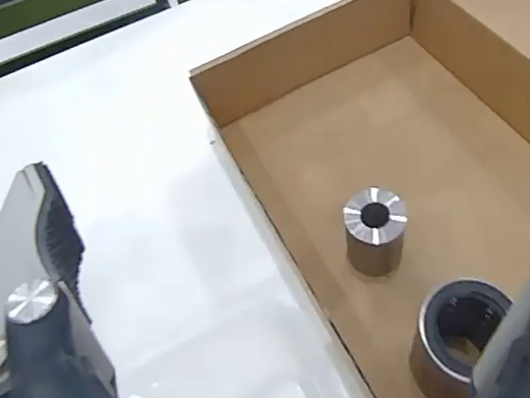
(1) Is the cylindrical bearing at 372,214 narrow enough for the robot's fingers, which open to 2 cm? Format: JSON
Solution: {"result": false}
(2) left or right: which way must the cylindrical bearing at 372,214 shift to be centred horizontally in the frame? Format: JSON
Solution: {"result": "left"}
